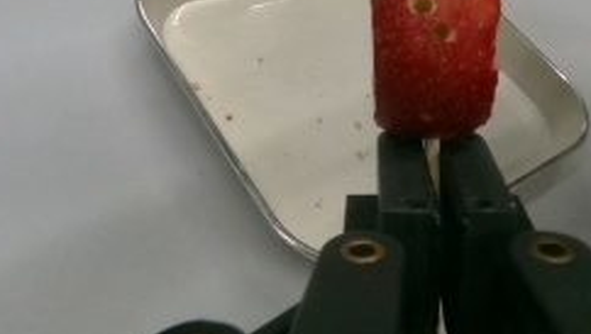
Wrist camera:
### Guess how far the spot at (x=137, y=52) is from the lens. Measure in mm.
About 214 mm

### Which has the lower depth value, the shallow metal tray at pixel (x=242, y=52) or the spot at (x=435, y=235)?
The spot at (x=435, y=235)

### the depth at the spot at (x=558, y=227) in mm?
About 196 mm

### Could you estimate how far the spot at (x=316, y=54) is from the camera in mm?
About 225 mm

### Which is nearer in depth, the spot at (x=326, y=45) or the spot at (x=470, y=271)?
The spot at (x=470, y=271)

